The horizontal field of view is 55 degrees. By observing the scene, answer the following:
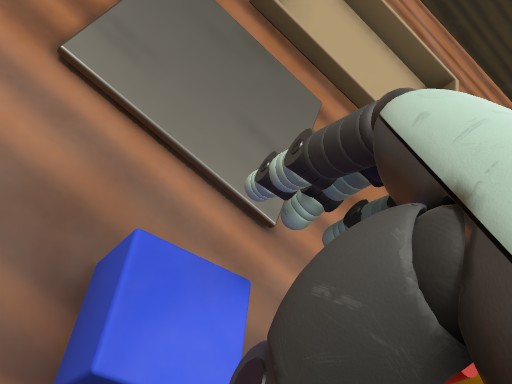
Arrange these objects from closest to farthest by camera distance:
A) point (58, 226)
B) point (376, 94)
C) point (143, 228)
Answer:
point (58, 226) < point (143, 228) < point (376, 94)

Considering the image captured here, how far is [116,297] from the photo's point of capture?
0.168 metres

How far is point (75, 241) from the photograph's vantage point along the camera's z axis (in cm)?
21.1

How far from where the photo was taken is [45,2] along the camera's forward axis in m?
0.262

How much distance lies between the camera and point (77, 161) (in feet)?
0.752

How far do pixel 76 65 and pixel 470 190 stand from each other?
22.4 cm

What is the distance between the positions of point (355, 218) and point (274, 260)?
0.093 m

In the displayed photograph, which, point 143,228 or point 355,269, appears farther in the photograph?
point 143,228

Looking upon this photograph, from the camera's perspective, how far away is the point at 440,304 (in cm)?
7.2

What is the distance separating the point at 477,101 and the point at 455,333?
0.048m

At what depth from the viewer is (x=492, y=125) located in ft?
0.275

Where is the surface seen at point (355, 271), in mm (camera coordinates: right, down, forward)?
(16, 13, 78)

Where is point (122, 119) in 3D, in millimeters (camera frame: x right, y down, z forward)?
(-71, -38, 258)

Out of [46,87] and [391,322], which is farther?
[46,87]

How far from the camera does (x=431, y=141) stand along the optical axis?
0.090 m

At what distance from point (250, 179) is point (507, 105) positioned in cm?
67.3

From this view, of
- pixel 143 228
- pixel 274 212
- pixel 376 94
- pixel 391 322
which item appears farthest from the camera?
pixel 376 94

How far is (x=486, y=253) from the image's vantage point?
0.065 m

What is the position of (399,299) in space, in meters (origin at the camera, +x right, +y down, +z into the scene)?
(0.022, 0.016, 0.073)

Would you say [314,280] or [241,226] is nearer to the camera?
[314,280]

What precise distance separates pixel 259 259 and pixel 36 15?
175 millimetres

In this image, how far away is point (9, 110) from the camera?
22.0 cm

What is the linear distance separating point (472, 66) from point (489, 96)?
0.174ft
